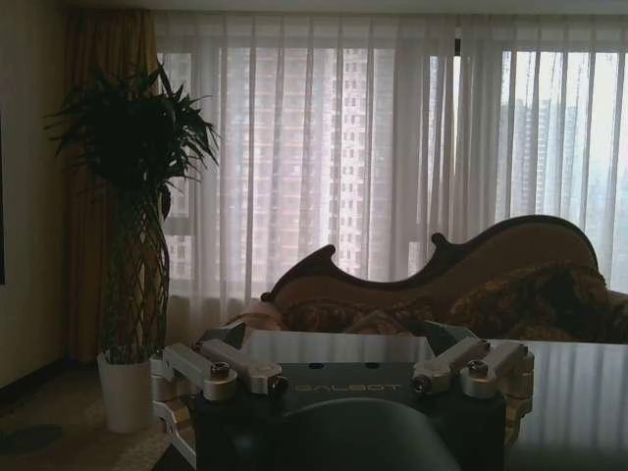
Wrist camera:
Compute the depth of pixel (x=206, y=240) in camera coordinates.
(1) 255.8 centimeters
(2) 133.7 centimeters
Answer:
1
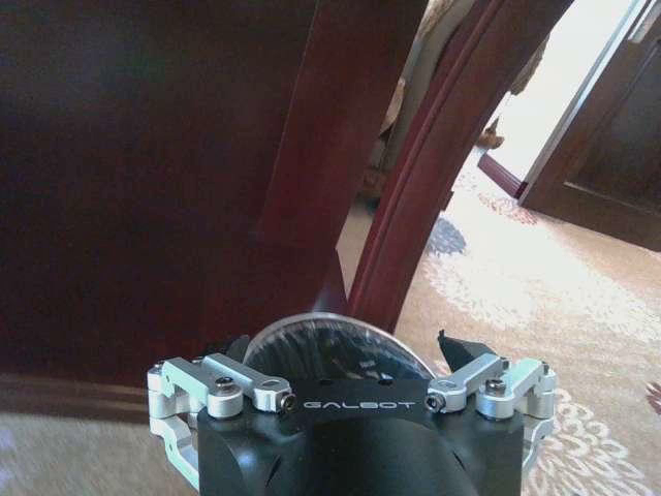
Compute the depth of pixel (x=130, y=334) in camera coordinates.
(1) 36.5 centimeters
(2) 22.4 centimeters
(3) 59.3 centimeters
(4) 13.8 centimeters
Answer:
3
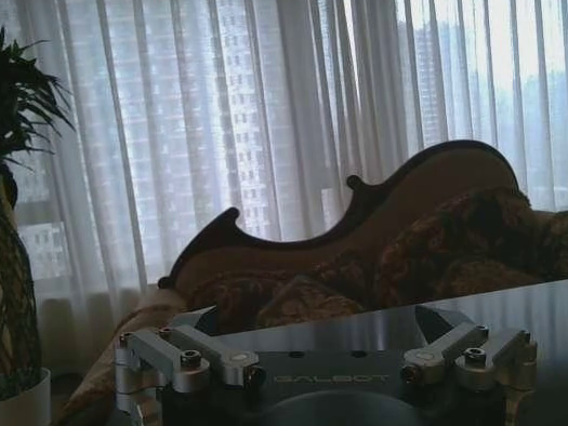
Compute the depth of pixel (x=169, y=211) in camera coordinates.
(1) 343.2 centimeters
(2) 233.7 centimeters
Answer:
2
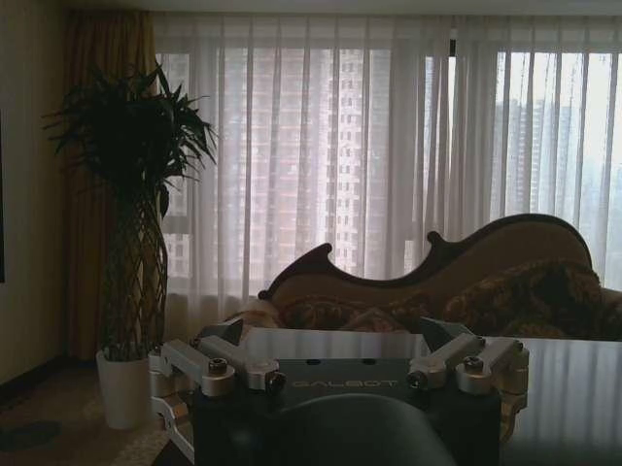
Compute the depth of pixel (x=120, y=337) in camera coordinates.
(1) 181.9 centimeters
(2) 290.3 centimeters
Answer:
1
